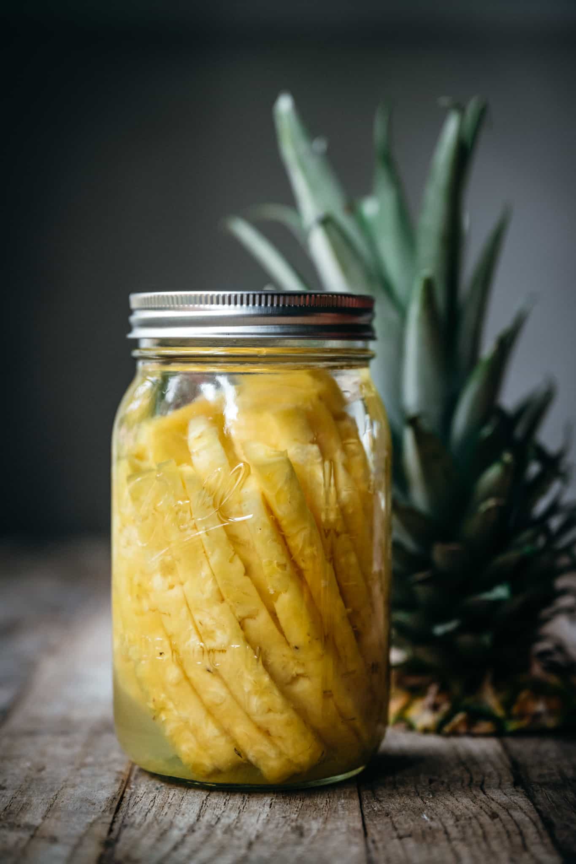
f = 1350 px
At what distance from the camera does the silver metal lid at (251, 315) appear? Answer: Around 0.473 meters
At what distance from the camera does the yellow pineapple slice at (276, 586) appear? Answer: Around 0.463 meters
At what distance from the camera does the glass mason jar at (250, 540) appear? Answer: Around 0.465 meters
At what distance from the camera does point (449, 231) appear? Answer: Around 0.583 meters
